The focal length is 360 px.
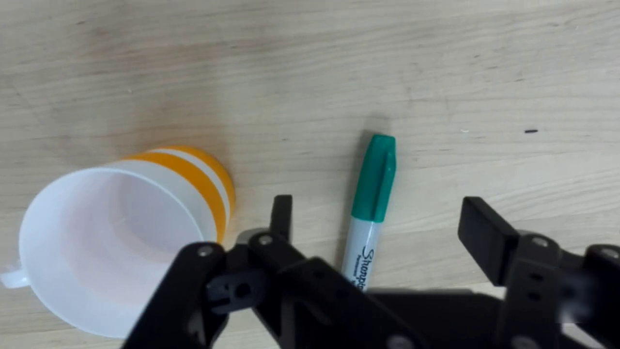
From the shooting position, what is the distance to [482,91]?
0.705 ft

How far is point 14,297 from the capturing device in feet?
0.764

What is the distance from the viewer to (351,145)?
0.219m

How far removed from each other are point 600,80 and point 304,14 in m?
0.183

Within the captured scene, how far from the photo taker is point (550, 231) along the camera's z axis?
238 mm

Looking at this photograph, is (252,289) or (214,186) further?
(214,186)

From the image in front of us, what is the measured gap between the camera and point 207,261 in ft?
0.344

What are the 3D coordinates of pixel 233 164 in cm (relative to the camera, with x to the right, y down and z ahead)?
(-4.9, -0.7, 21.9)

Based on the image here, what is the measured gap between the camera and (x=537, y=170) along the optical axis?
228 millimetres

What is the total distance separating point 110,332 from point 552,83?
0.268 metres

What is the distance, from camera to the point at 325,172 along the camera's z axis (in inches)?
8.76

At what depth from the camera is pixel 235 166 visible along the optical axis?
220 millimetres

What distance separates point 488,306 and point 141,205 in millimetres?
184

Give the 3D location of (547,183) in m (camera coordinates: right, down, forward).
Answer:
(0.152, 0.005, 0.230)

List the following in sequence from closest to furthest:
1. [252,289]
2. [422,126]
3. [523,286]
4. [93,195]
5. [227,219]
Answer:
[523,286], [252,289], [93,195], [227,219], [422,126]

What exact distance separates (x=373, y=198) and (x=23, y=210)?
0.708 feet

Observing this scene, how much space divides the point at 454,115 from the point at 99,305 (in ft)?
0.691

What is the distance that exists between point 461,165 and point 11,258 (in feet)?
0.959

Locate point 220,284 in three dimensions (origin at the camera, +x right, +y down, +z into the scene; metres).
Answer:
(-0.028, 0.033, 0.109)

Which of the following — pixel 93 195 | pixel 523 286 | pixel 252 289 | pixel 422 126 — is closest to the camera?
pixel 523 286

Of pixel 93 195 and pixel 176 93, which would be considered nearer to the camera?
pixel 93 195

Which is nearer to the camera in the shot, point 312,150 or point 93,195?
point 93,195

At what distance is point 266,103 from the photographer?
212 millimetres
